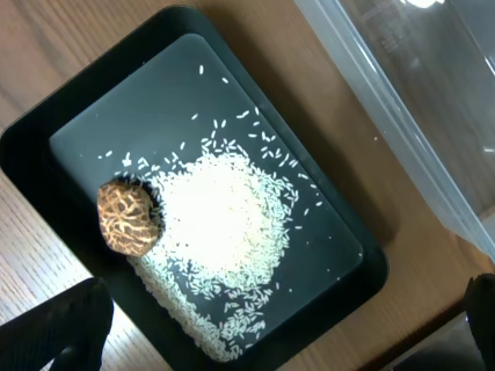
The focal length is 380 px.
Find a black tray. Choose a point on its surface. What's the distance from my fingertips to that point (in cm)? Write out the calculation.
Where the fingertips would meet: at (286, 296), depth ≈ 9.5 cm
Black tray: at (57, 166), depth ≈ 31.4 cm
Forward = object depth − fingertip depth = 31.4 − 9.5 = 21.9 cm
Right of the fingertips ≈ -19.5 cm
Down from the fingertips ≈ -3.1 cm
Total distance = √(forward² + right² + down²) = √(21.9² + (-19.5)² + (-3.1)²) = 29.5 cm
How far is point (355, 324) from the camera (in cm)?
34.1
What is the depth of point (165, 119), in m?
0.315
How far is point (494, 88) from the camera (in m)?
0.333
